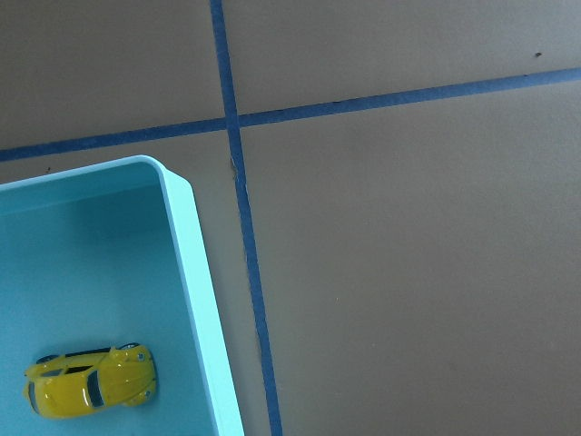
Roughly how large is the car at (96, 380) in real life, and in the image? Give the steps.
Physical size: about 10.5 cm
Edges: (23, 392), (155, 371)
Apparent size = sqrt((155 - 23)^2 + (392 - 371)^2) = 134 px
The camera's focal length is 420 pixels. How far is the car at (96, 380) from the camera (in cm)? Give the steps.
Distance = focal length * physical size / apparent size = 420 * 10.5 / 134 = 32.9 cm
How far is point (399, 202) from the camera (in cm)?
35.7
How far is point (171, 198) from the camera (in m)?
0.259
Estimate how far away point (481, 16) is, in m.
0.348
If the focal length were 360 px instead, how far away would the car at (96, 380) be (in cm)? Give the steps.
Distance = focal length * physical size / apparent size = 360 * 10.5 / 134 = 28.2 cm
